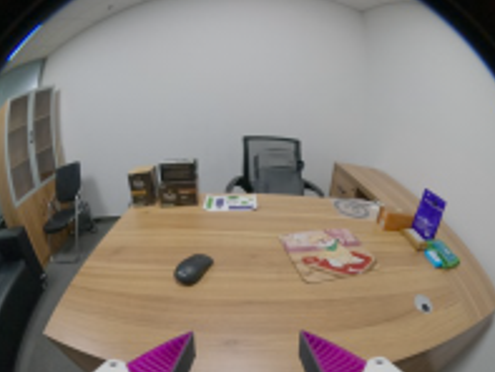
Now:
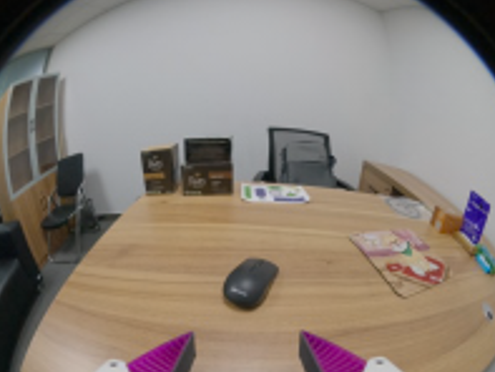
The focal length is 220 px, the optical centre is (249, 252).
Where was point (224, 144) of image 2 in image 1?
[189, 167]
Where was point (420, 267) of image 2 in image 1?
[339, 260]
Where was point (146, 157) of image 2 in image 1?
[132, 178]
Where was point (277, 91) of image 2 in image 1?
[254, 100]
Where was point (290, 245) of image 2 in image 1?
[228, 244]
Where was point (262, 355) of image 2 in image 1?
[191, 311]
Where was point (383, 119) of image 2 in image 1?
[358, 121]
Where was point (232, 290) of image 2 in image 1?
[179, 273]
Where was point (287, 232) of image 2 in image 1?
[229, 235]
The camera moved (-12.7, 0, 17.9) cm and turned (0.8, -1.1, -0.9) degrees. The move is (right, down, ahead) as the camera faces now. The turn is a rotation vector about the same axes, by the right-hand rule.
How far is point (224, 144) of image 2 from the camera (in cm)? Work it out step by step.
Match in image 1: (189, 167)
Lens distortion: too large to triangulate
Depth by eye ≈ 54.7 cm
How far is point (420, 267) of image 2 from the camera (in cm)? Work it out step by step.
Match in image 1: (339, 260)
Lens distortion: too large to triangulate
Depth by eye ≈ 37.9 cm
